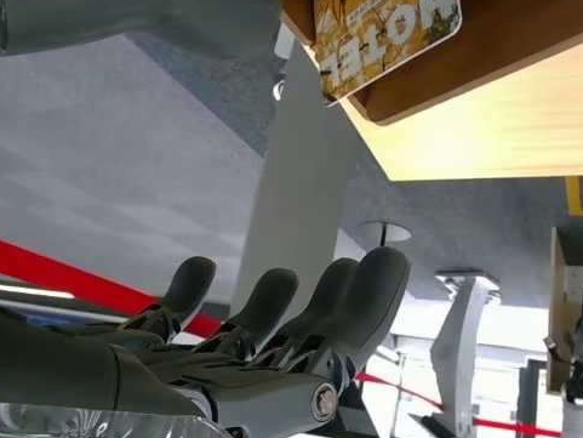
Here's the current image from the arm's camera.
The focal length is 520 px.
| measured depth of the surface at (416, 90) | 6.6 inches |
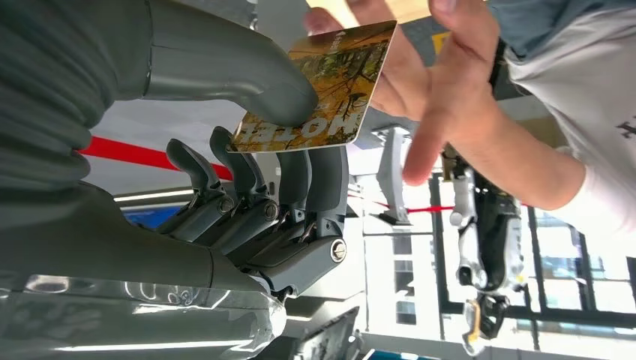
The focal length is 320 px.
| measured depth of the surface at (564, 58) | 28.5 inches |
